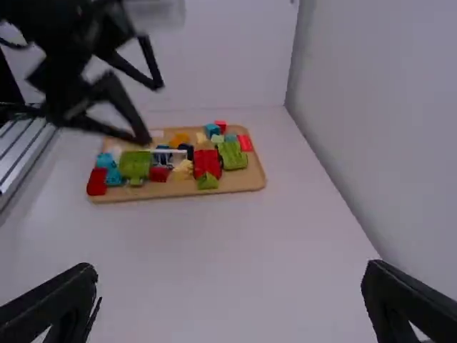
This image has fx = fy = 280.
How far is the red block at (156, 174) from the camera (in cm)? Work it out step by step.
Real span ≈ 4.0 cm
Endpoints: (149, 174), (168, 174)
Span in pixels = 168 - 149 = 19 px
Depth = focal length × real span / span in pixels = 280 × 4.0 / 19 = 58.9 cm
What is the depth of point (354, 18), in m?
0.558
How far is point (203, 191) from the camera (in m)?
0.588
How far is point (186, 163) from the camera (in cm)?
61.7
